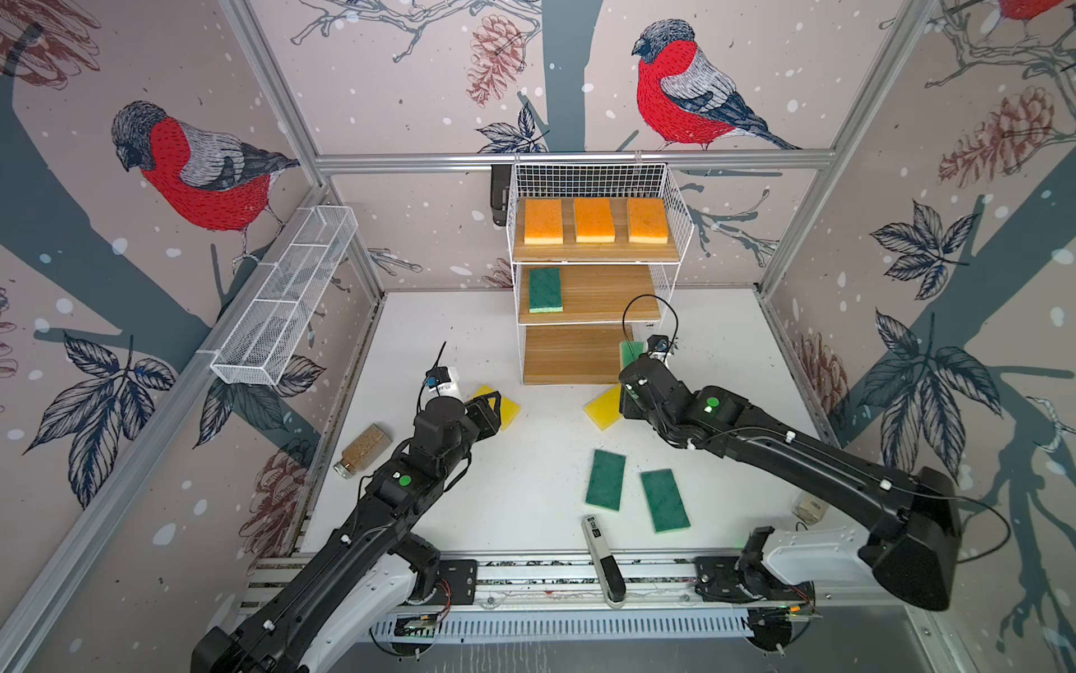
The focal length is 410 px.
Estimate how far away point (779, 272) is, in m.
1.201
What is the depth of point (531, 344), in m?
1.096
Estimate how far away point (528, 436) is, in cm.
94.7
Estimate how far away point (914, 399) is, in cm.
74.9
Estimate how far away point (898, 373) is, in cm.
78.1
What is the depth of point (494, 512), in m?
0.846
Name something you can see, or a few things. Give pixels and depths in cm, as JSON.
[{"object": "white black handheld scanner", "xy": [613, 586], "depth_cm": 69.3}, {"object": "glass spice jar", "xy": [370, 445], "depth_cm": 87.8}]
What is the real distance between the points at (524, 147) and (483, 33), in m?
0.236
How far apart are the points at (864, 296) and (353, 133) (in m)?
1.170
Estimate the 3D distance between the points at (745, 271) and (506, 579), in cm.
102.5
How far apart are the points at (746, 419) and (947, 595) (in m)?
0.236
